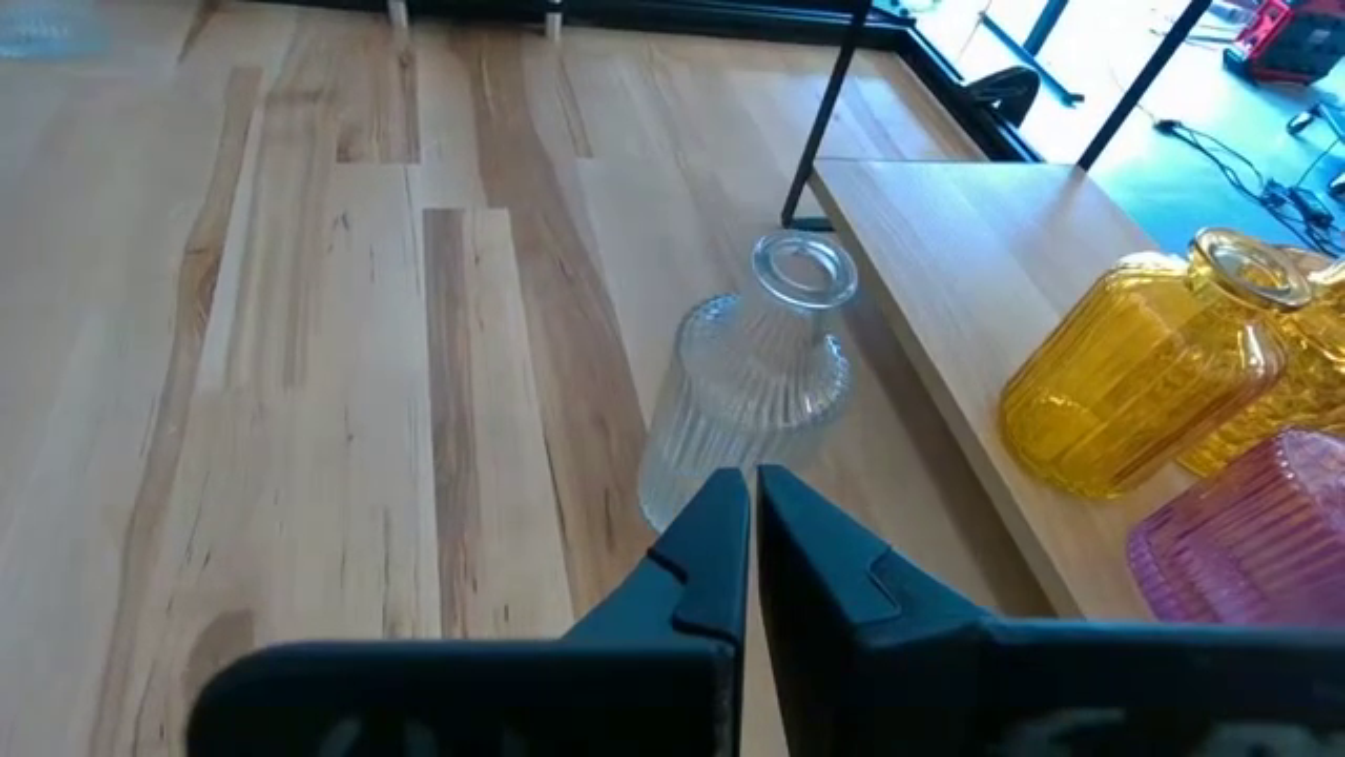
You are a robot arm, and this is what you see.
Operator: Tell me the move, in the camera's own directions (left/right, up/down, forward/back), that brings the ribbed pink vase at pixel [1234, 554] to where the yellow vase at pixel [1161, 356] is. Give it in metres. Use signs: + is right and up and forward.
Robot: [-0.020, 0.062, 0.005]
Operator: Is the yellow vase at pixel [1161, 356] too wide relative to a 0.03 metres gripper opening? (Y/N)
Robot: Y
